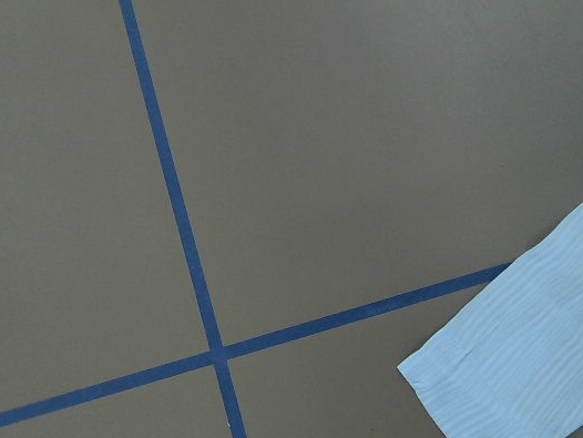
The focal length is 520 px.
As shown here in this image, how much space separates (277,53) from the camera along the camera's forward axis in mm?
423

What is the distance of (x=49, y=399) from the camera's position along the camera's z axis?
360mm

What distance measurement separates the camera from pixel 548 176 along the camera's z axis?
1.357 feet

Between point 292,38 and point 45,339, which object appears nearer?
point 45,339

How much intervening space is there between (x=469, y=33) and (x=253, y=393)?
33.6 centimetres

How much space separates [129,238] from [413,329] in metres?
0.22

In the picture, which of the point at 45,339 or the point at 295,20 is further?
the point at 295,20

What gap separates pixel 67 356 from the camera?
367 millimetres

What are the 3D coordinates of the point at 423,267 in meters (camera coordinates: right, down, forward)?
(0.100, 0.037, 0.394)

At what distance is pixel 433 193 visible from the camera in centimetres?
40.6

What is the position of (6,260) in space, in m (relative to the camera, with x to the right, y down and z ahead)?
(-0.213, 0.031, 0.378)

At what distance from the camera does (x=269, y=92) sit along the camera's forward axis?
16.36 inches

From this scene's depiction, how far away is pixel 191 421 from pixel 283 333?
91mm

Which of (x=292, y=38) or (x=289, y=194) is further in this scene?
(x=292, y=38)

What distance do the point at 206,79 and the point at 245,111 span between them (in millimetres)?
41

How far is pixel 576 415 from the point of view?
37.6 cm

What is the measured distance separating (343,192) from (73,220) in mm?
207

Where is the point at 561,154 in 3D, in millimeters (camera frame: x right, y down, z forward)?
(215, -51, 418)

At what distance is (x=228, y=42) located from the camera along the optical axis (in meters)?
0.42

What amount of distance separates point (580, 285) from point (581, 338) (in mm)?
40

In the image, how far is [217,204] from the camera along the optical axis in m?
0.40
